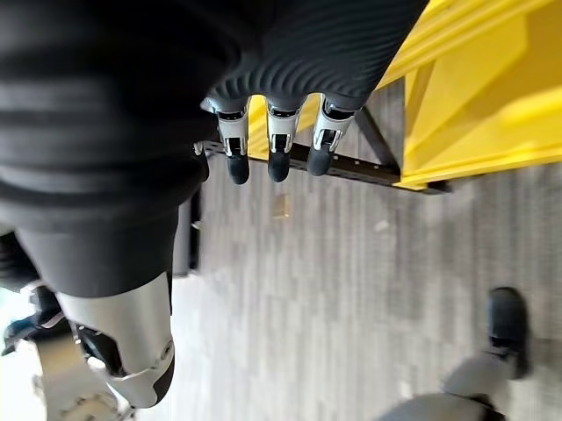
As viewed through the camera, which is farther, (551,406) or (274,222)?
(274,222)

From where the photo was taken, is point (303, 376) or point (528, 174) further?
point (303, 376)

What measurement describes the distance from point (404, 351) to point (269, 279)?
1.985 feet

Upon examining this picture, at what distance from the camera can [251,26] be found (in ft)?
0.183

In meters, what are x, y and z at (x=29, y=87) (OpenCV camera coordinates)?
(-0.035, -0.020, 0.041)

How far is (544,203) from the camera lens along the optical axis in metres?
0.562

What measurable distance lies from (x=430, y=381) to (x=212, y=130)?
872 millimetres

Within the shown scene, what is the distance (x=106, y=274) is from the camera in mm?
63

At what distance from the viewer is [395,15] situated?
63mm

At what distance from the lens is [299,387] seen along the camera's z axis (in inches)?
40.75

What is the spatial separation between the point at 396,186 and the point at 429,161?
0.259 ft

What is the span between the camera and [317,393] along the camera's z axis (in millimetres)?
968

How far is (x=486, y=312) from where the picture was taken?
24.54 inches

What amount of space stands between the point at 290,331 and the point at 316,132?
105.9cm

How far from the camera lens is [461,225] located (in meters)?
0.677

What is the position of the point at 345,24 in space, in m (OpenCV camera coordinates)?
(0.018, -0.046, 0.064)

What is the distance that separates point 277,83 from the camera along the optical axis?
83mm

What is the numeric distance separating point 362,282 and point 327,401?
1.392 feet

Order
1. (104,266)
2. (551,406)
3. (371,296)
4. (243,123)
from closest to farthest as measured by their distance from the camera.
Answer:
(104,266), (243,123), (551,406), (371,296)

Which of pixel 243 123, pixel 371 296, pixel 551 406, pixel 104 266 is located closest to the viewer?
pixel 104 266

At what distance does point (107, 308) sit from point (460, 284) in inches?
31.23

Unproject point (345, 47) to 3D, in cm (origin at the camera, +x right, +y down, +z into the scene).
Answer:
(2.0, -4.6, 7.1)

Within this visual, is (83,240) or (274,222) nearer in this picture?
(83,240)
